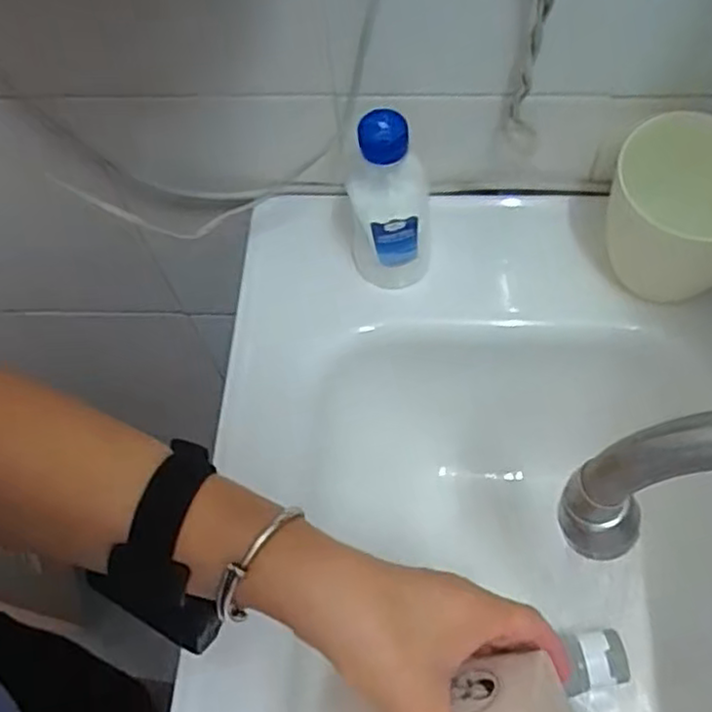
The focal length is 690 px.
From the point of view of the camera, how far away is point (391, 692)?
28.5cm

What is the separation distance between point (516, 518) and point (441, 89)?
1.110ft

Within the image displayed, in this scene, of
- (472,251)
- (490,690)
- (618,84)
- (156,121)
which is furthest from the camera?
(472,251)

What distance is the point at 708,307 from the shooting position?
1.596 ft

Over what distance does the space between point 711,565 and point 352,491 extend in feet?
0.92

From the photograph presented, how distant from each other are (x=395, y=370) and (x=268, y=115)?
21.4cm

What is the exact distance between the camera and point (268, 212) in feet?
1.90

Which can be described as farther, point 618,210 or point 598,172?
point 598,172

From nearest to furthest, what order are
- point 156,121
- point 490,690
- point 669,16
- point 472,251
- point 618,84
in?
point 490,690, point 669,16, point 618,84, point 156,121, point 472,251

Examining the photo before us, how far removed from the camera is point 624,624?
520 mm

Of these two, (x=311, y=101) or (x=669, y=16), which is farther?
(x=311, y=101)

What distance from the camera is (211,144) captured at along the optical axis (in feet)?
1.76

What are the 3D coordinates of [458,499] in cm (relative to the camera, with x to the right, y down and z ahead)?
(8.6, 12.0, 56.7)

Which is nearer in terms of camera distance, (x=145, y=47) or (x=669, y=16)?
(x=669, y=16)

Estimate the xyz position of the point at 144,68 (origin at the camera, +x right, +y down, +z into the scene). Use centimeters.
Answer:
(-14.5, -19.9, 48.6)

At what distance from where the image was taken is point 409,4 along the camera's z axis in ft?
1.38

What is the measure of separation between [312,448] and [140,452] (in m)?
0.27

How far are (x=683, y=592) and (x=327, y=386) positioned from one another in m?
0.31

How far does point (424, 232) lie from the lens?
49.0 centimetres

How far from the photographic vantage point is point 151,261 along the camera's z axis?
0.72 metres

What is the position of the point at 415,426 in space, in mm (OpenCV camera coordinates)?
(49, 58, 559)

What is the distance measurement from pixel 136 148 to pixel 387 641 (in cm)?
41.7

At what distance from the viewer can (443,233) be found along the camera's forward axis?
1.916ft
